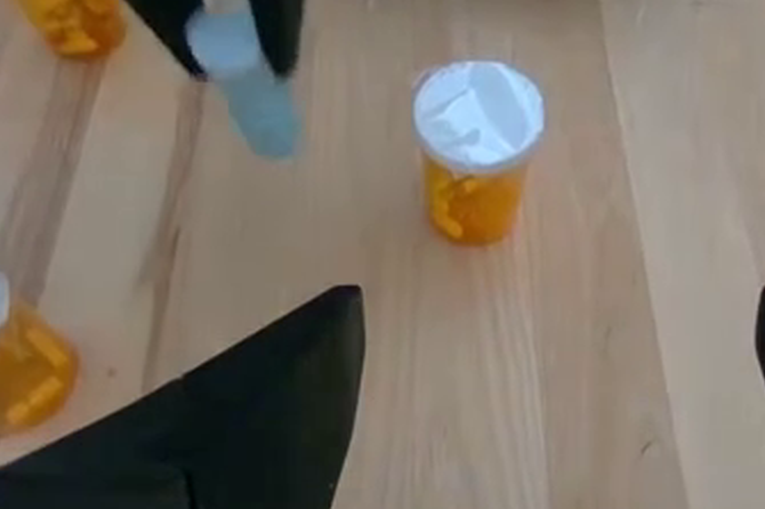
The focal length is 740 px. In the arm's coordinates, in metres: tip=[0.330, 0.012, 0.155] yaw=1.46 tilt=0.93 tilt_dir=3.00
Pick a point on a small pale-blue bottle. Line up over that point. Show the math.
Small pale-blue bottle: pixel (250, 90)
Spot straight below the gripper: (499, 507)
Error right in the image ~ -0.085 m
Error up in the image ~ 0.117 m
Image right, in the arm's axes = (cos(yaw), sin(yaw)) = (cos(1.46), sin(1.46)) = (0.111, 0.994)
Image up, in the arm's axes = (-sin(yaw), cos(yaw)) = (-0.994, 0.111)
Move = error right * image right + error up * image up = -0.085 * (0.111, 0.994) + 0.117 * (-0.994, 0.111) = (-0.126, -0.072) m
Goal = tip + move = (0.330, 0.012) + (-0.126, -0.072) = (0.204, -0.060) m
Distance to move = sqrt((-0.126)**2 + (-0.072)**2) = 0.145 m
Lined up to begin with (within 0.02 m)? 0.145 >= 0.02, so no
